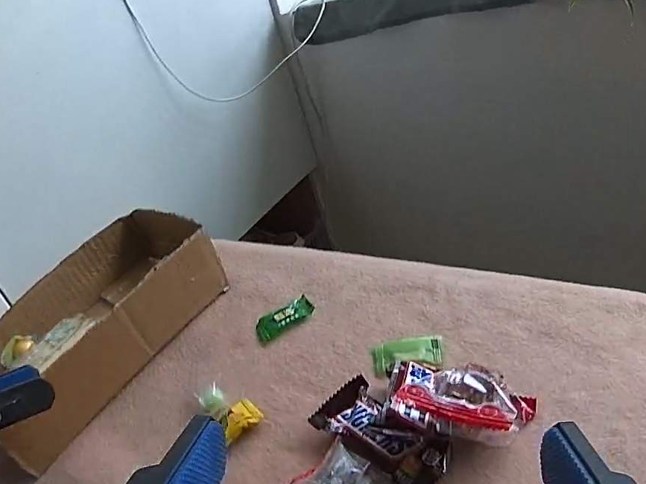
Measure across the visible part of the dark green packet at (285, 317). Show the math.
Actual size ≈ 4.8 cm
Edges: (256, 334), (311, 303)
Size in the image = √((311 − 256)² + (334 − 303)²) = 63 px
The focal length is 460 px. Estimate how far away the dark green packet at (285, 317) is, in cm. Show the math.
Depth = focal length × actual size / size in the image = 460 × 4.8 / 63 = 35.0 cm
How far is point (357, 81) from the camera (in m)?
0.725
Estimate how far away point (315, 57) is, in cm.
72.3
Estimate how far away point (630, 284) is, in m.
0.744
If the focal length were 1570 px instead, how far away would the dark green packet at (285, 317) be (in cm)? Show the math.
Depth = focal length × actual size / size in the image = 1570 × 4.8 / 63 = 119.6 cm
